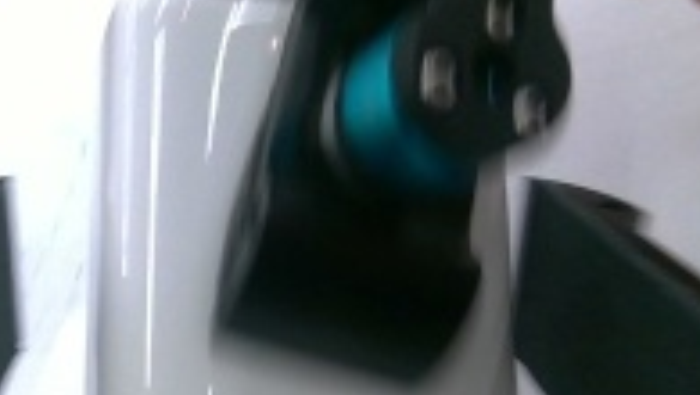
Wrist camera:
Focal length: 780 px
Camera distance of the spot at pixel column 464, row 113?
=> From the viewpoint of this photo, the spot at pixel column 464, row 113 is 8.7 cm away.
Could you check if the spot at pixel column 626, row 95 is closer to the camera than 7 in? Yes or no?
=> no
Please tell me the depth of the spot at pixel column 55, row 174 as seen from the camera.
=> The camera is separated from the spot at pixel column 55, row 174 by 33.8 cm.
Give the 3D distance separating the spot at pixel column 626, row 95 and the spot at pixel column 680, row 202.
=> The distance from the spot at pixel column 626, row 95 to the spot at pixel column 680, row 202 is 4.3 cm.
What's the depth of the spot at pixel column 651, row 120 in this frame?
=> Relative to the camera, the spot at pixel column 651, row 120 sits at a depth of 23.8 cm.
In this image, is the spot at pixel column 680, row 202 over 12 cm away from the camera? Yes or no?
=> yes
